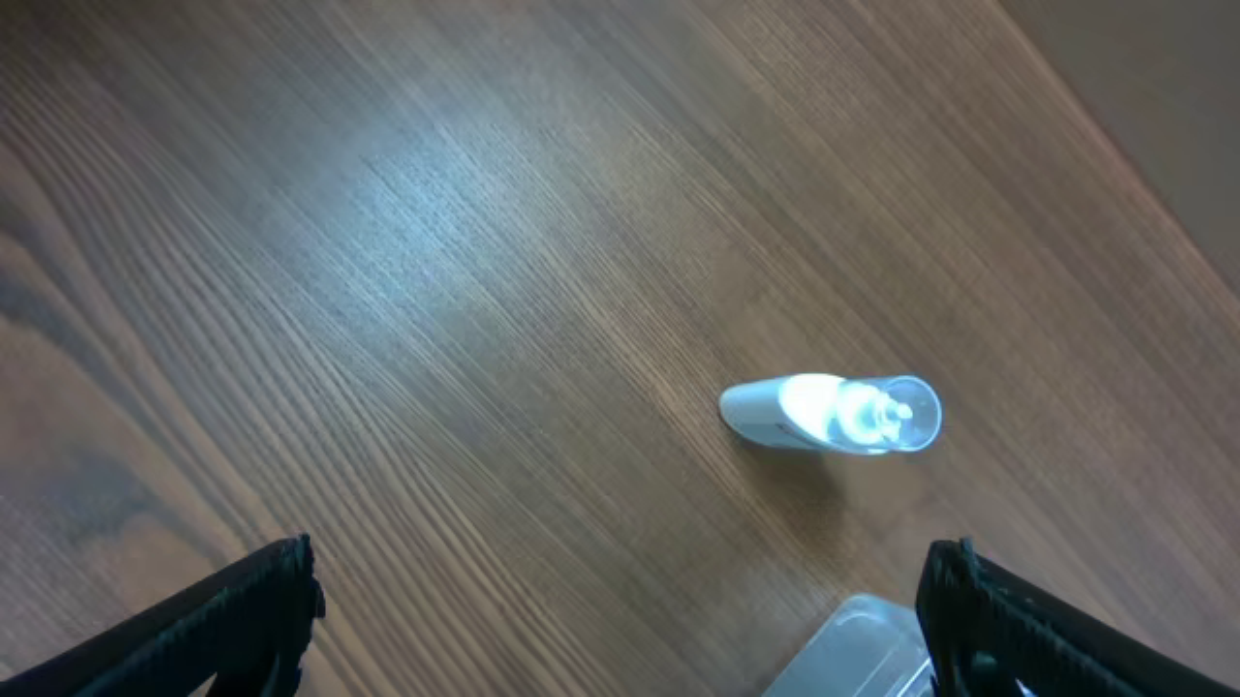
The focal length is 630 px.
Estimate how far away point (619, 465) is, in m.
0.359
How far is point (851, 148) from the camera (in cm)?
41.3
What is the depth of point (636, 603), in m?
0.352
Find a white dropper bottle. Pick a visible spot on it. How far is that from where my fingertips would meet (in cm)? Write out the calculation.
Where the fingertips would meet: pixel (615, 571), depth ≈ 9.5 cm
White dropper bottle: pixel (810, 409), depth ≈ 28.2 cm
Forward = object depth - fingertip depth = 28.2 - 9.5 = 18.7 cm
Right of the fingertips ≈ 8.5 cm
Down from the fingertips ≈ -0.7 cm
Straight-line distance = sqrt(forward^2 + right^2 + down^2) = sqrt(18.7^2 + 8.5^2 + (-0.7)^2) = 20.6 cm
